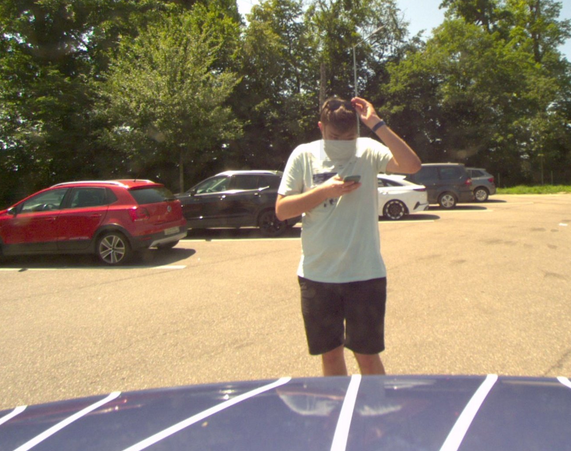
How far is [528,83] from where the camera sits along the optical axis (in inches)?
971

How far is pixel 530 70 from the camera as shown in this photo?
25514mm

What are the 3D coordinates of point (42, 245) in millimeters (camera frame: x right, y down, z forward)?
(-4052, 276, 7939)

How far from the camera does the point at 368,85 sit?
27.9m

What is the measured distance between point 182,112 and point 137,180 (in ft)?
23.4

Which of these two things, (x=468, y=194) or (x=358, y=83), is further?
(x=358, y=83)

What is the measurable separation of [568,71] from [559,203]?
28.7 m

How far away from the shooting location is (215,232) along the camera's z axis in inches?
400

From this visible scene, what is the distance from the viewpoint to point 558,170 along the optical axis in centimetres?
3122

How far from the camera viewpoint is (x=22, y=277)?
803 cm

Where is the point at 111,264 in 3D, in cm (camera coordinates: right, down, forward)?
(-281, 60, 758)

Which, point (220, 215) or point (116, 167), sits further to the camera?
point (116, 167)

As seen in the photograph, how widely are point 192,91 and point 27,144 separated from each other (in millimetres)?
9872

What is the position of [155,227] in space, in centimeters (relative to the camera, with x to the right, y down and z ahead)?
(-220, -2, 783)

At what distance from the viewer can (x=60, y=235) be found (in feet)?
25.6

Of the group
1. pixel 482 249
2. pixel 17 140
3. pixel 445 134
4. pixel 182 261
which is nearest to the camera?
pixel 482 249

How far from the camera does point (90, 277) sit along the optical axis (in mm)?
7606

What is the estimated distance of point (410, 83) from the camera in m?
25.1

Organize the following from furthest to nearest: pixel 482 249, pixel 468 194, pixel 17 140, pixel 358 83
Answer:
pixel 358 83 → pixel 17 140 → pixel 468 194 → pixel 482 249

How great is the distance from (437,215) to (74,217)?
33.6 ft

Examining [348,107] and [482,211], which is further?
[348,107]

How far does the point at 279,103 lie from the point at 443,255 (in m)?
25.3

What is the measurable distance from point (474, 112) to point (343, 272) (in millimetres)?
29313
